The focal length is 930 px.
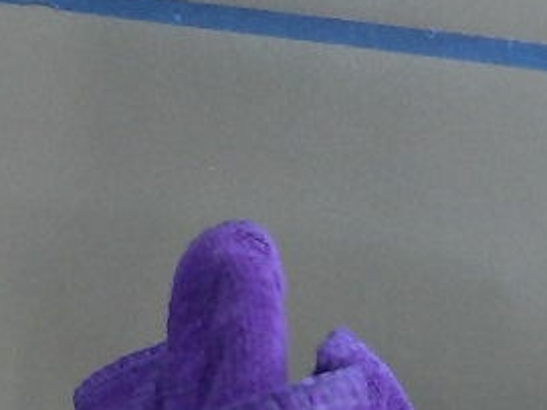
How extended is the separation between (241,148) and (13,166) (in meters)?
0.089

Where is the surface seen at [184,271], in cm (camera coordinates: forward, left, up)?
(17.6, 1.7, -1.3)

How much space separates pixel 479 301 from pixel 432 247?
0.026m

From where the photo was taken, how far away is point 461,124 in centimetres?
36.9

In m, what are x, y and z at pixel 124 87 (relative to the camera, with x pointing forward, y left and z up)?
(0.366, 0.058, 0.045)

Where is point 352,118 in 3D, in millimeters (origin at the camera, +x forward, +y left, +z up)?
(368, -29, 33)

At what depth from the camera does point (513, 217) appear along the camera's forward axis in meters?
0.362

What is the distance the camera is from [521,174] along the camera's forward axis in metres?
0.366

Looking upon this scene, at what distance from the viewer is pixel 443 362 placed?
1.150 ft

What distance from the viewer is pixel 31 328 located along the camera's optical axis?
0.346 metres

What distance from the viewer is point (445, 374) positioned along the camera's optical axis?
350 millimetres

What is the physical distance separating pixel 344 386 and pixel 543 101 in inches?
9.92

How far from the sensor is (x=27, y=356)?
0.344 metres

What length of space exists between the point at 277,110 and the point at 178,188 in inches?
1.91

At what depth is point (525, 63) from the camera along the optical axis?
0.375 m

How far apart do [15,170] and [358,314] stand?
143mm

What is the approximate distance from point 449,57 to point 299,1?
0.061 meters

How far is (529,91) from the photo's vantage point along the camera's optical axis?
1.221ft
